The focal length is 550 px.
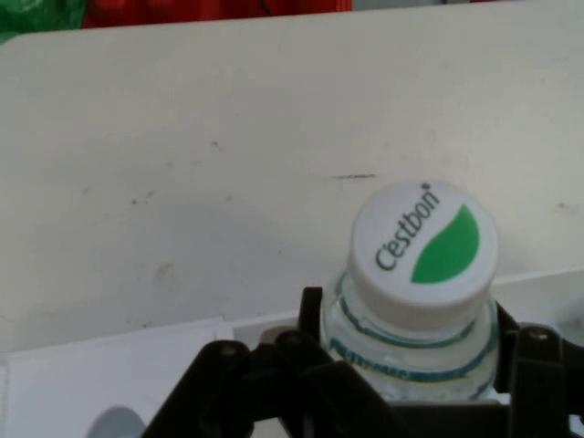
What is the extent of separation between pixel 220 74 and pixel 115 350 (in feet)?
0.891

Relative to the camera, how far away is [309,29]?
475 millimetres

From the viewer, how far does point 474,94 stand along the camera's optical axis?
42.1cm

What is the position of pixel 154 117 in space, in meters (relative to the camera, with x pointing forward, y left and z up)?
(0.434, 0.108, 0.079)

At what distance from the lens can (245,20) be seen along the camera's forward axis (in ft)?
1.598

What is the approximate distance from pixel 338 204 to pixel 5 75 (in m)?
0.310

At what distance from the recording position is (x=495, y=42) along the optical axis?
0.449m

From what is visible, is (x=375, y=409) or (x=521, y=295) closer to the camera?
(x=375, y=409)

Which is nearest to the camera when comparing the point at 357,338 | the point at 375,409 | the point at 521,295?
the point at 375,409

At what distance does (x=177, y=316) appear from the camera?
343 mm

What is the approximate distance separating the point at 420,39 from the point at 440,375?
372mm

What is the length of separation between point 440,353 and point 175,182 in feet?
0.952

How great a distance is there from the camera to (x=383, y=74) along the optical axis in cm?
44.0

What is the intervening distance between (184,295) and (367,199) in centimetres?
13.8

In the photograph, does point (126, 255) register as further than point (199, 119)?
No

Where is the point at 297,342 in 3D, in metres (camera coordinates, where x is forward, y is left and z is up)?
(0.140, -0.001, -0.031)

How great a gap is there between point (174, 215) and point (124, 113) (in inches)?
4.35

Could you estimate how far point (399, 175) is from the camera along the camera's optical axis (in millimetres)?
387

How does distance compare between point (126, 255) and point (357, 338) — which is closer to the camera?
point (357, 338)

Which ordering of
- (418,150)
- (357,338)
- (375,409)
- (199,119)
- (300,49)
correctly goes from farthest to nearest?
(300,49)
(199,119)
(418,150)
(357,338)
(375,409)

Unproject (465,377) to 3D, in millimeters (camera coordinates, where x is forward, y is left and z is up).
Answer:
(146, -45, -42)

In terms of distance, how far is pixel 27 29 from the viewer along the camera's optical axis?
0.626 m

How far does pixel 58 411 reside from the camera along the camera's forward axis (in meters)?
0.238
